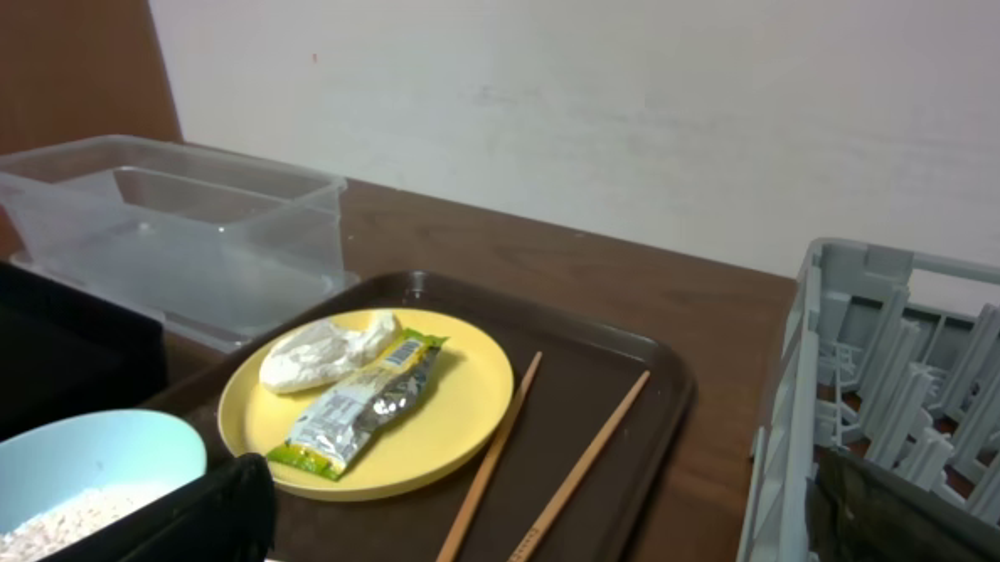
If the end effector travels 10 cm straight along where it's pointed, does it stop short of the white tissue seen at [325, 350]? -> yes
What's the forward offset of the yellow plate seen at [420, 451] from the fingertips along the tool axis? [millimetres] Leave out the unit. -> 188
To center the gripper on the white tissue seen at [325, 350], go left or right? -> left
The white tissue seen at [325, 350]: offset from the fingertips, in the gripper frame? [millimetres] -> 145 left, 117 down, 256 forward
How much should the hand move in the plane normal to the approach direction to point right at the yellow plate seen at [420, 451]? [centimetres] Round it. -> 7 left, 15 down
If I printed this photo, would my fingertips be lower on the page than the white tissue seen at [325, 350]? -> yes
